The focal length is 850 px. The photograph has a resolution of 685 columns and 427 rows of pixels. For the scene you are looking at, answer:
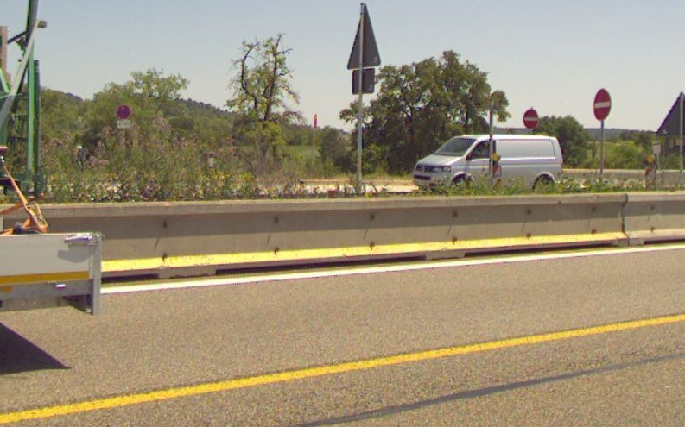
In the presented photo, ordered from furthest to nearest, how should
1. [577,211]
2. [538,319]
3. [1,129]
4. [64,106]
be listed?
[577,211] > [538,319] > [64,106] > [1,129]

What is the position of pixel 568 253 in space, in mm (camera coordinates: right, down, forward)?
(3051, 492, 12496)

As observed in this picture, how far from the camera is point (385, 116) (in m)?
77.6

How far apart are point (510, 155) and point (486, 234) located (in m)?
15.9

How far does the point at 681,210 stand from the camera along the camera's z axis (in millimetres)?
15716

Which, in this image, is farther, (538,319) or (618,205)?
(618,205)

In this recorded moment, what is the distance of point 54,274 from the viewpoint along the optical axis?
5.45 meters

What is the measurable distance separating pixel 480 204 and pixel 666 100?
12.2 meters

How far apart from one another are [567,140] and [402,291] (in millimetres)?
21354

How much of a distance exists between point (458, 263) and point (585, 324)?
11.2 ft

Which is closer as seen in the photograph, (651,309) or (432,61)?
(651,309)

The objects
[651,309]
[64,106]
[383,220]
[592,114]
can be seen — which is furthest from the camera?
[592,114]

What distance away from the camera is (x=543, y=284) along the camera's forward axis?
9681 millimetres

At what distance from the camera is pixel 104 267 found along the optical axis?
565cm

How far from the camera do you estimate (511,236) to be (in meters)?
12.9

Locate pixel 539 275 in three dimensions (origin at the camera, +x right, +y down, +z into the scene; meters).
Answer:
(2.19, 0.65, 10.29)

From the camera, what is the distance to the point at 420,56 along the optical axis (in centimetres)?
7627

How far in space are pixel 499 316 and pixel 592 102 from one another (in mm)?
14807

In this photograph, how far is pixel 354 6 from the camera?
46.3ft

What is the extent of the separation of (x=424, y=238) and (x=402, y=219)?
0.49 m

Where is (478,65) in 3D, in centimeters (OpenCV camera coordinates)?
(1182, -1279, 7795)

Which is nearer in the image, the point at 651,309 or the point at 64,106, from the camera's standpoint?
the point at 64,106

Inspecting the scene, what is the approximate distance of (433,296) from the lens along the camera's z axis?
867 centimetres
